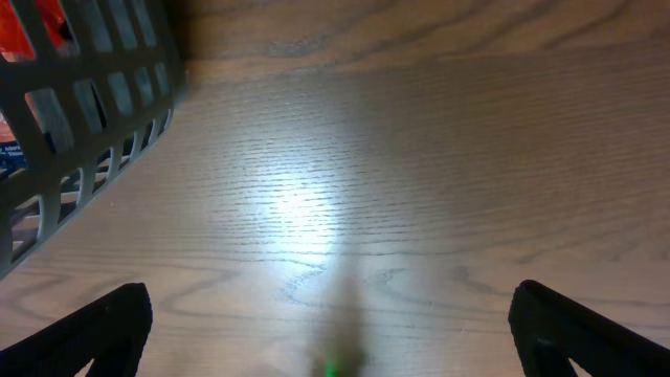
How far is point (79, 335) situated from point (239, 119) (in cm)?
21.8

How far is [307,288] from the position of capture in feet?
1.120

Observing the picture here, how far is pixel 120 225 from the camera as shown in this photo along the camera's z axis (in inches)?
12.96

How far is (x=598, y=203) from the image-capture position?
0.268m

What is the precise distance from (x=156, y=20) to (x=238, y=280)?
24.1 cm

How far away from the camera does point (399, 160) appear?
0.270m

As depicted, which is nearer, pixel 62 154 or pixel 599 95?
pixel 62 154

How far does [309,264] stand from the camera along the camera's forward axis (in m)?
0.327

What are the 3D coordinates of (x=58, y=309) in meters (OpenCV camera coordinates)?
(-0.322, 0.144, 0.395)

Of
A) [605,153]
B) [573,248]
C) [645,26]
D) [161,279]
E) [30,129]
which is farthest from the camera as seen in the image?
[161,279]

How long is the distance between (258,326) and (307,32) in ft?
0.991

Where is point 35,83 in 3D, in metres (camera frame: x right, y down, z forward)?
(-0.103, -0.036, 0.117)

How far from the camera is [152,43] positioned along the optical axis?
197 millimetres

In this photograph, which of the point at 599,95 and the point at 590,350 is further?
the point at 599,95

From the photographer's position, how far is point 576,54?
0.223 m

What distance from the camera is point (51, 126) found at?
0.402ft

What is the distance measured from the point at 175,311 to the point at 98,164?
27.6 centimetres

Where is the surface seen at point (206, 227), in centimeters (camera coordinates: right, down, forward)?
(-11.8, 3.8, 32.0)

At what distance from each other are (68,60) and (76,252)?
0.971ft

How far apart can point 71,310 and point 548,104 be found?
52.5cm

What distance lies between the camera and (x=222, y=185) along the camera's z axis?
0.976ft

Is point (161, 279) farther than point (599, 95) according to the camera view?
Yes

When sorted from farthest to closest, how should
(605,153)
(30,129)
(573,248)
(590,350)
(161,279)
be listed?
(161,279)
(573,248)
(605,153)
(30,129)
(590,350)
